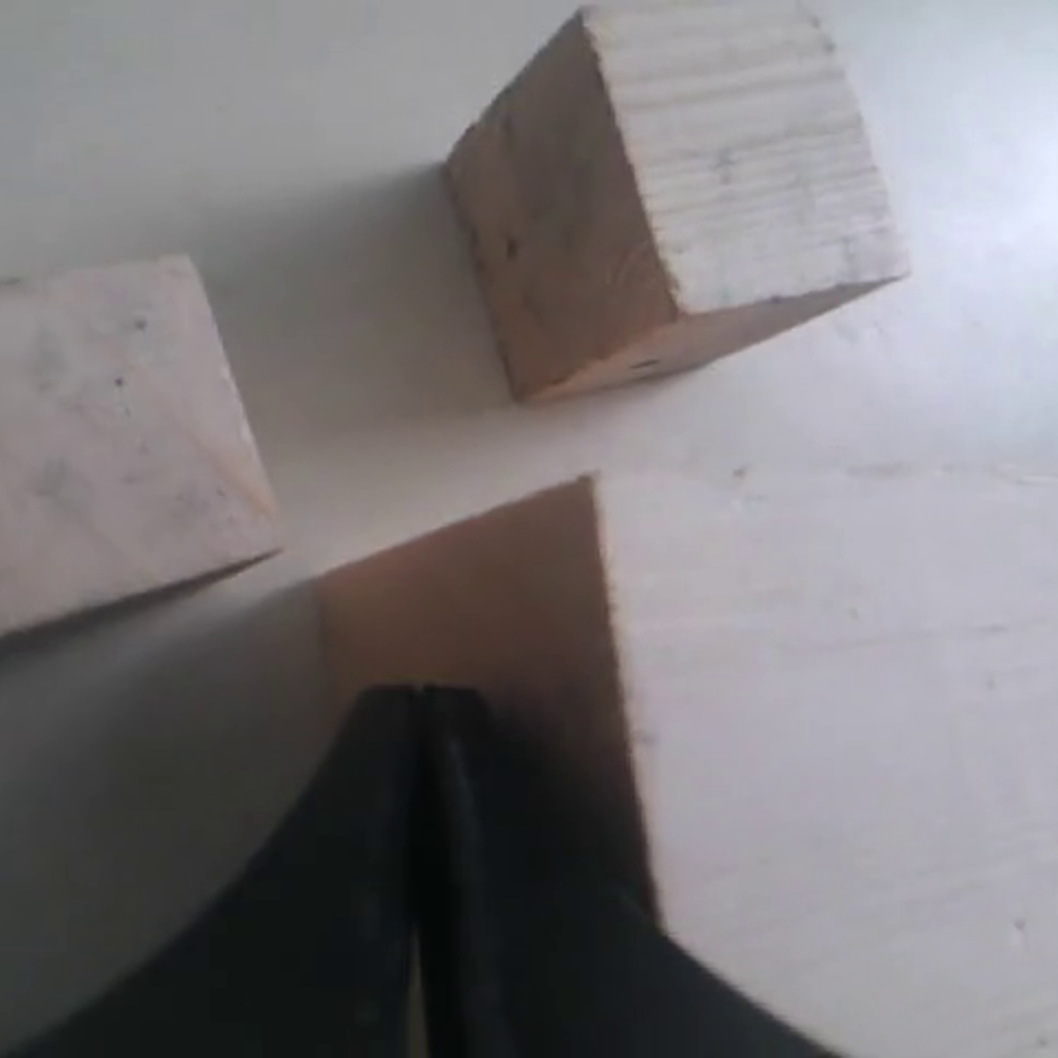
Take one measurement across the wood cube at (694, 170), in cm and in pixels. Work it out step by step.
Physical size ≈ 6.6 cm
Edges: (473, 241), (861, 117)
Size in the image = √((861 - 473)² + (241 - 117)²) = 407 px
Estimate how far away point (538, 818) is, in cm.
8.8
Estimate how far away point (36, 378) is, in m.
0.121
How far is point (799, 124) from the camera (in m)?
0.172
